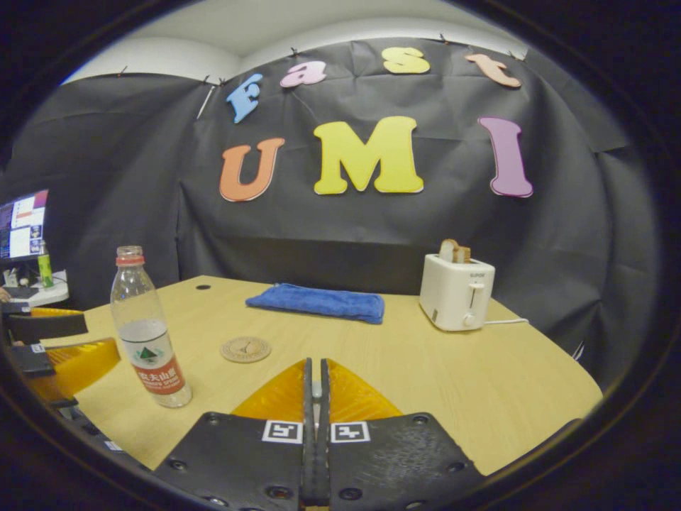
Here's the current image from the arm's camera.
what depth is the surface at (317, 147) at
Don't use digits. seven hundred millimetres
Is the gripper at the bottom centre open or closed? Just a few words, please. It is closed.
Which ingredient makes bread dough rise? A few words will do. Yeast
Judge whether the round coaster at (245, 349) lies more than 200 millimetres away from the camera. yes
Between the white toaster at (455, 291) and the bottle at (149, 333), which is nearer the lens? the bottle
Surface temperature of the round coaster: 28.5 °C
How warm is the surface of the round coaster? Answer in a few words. 28.5 °C
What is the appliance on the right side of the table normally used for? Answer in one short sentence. It is used for toasting slices of bread.
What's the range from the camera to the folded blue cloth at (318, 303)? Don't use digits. five hundred thirty-eight millimetres
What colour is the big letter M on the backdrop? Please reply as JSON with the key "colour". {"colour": "yellow"}
